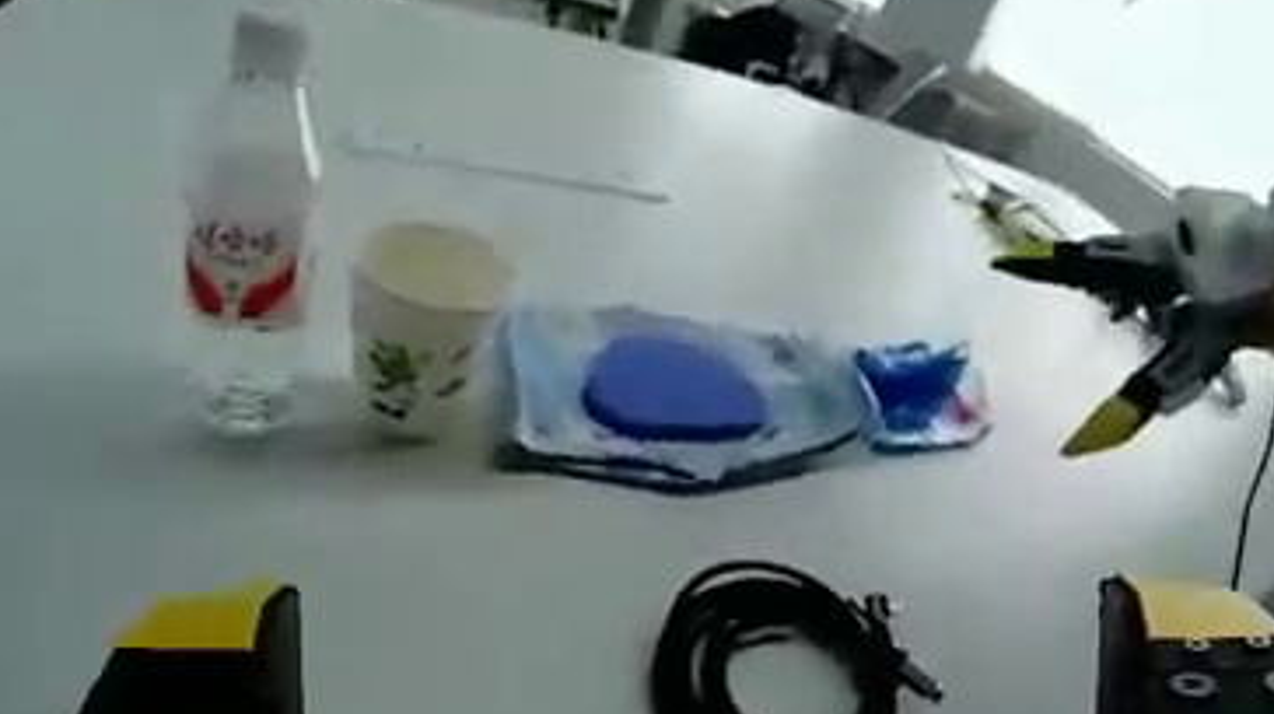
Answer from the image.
1. Depth from the camera, the paper cup at pixel 425,327 as reference: is the thin white strip at pixel 519,162 farther or closer?
farther
2. The blue disc at pixel 677,390 is fixed in place; which horizontal direction should the paper cup at pixel 425,327 be shifted to reach it?
right
3. If the robot picked up the paper cup at pixel 425,327 and set it down at the small blue patterned packet at pixel 922,397, would the object move farther from the camera or closer to the camera?
farther
